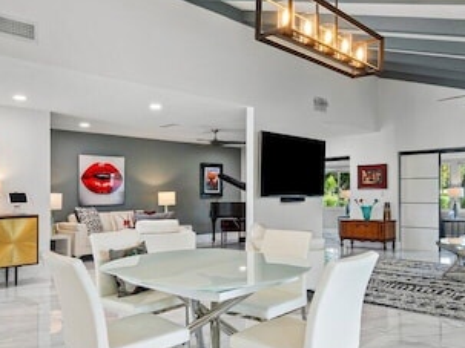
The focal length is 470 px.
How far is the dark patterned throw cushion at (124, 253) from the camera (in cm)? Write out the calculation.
Endpoints: (126, 247), (137, 294)
Actual size ~ 33.2 cm
Size in pixels = sqrt((137 - 126)**2 + (294 - 247)**2) = 48 px
Distance from the camera = focal length * actual size / size in pixels = 470 * 33.2 / 48 = 325.1 cm
